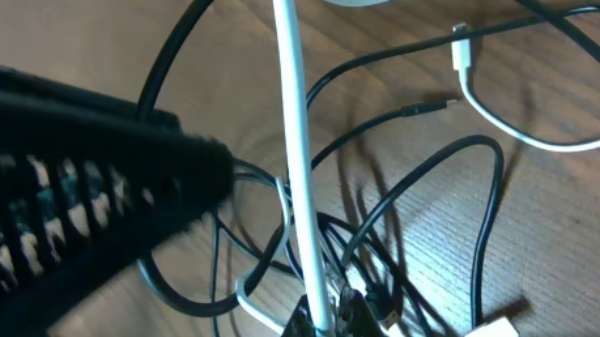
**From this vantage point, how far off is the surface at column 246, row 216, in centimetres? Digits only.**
32.4

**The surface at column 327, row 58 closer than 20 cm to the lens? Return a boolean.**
False

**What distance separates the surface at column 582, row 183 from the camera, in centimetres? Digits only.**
21.0

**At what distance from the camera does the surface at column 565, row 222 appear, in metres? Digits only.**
0.214

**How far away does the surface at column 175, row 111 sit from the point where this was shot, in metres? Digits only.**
0.361

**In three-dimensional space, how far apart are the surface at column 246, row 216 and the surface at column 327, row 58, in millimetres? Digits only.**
131

